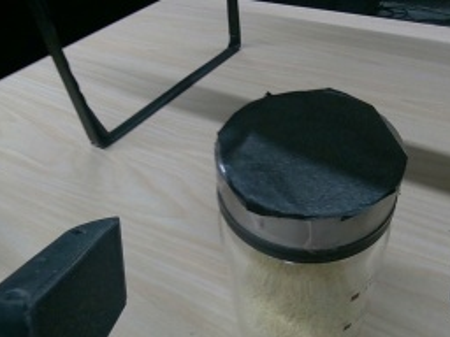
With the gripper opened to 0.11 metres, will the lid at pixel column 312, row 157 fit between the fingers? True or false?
true
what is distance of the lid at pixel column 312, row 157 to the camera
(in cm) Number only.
10.4
